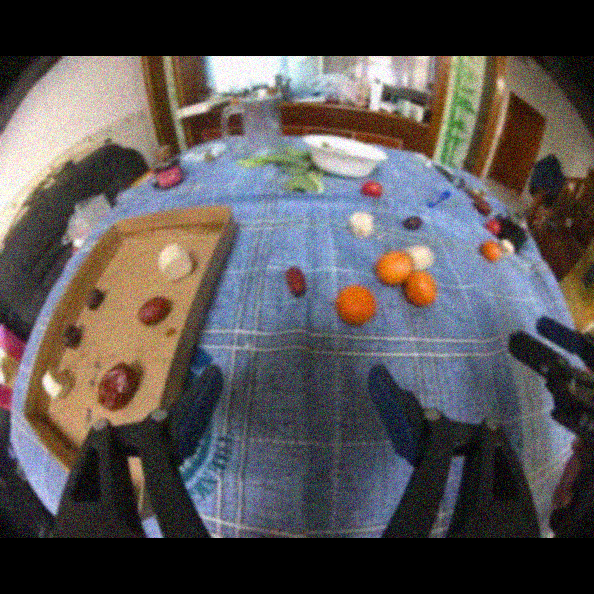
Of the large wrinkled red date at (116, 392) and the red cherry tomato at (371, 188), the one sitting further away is the red cherry tomato.
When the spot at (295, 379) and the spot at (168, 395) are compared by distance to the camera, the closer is the spot at (168, 395).
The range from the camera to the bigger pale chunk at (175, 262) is 199 mm.
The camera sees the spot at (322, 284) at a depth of 213 mm.
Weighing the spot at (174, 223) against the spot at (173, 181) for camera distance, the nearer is the spot at (174, 223).
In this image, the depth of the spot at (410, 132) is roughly 628 mm.
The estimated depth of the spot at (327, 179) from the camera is 341 mm.
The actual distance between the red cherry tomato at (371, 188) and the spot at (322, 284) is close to 198 mm.
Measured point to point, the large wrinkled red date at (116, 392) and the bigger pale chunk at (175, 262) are 133 mm apart.
